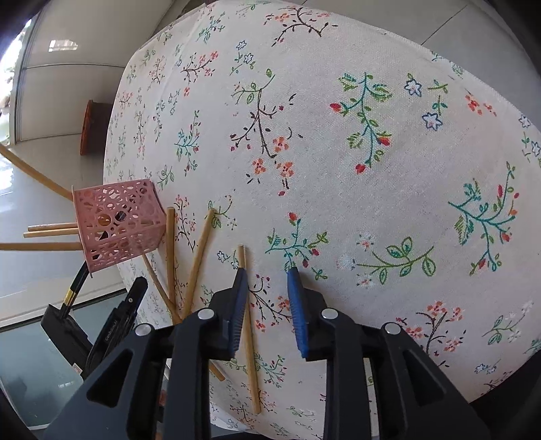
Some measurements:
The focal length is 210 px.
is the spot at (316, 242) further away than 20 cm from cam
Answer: No.
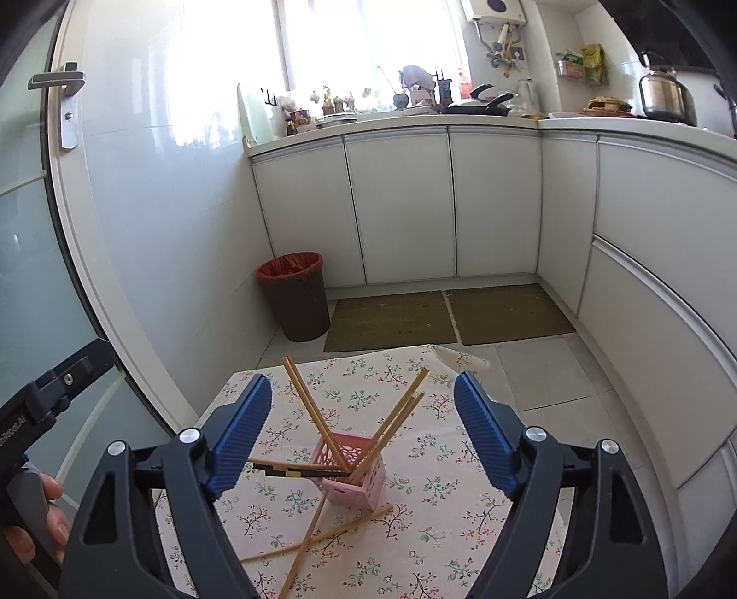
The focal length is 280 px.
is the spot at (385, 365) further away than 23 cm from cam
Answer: Yes.
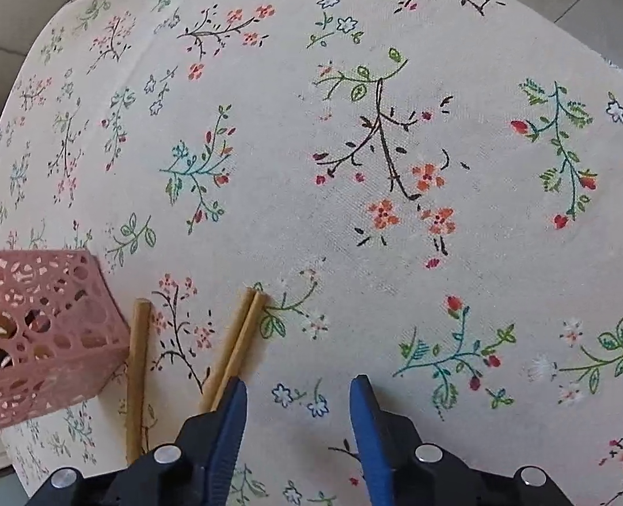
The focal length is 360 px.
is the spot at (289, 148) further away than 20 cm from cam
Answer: No.
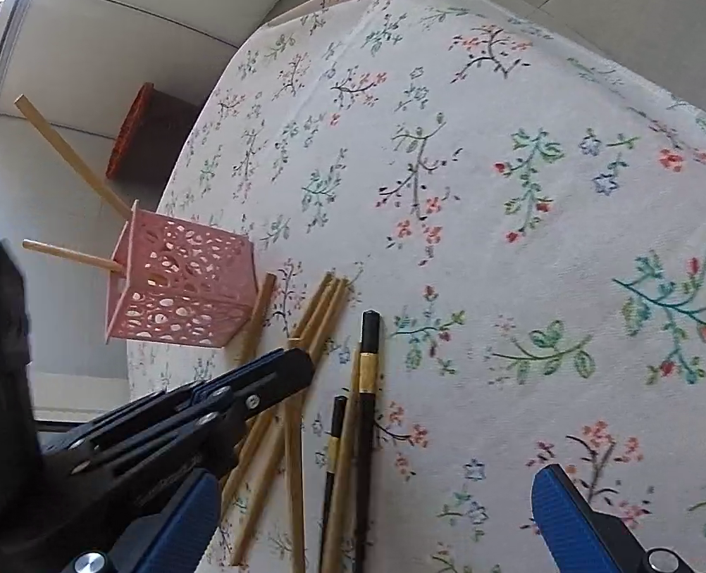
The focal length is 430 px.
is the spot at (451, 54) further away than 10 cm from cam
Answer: Yes.
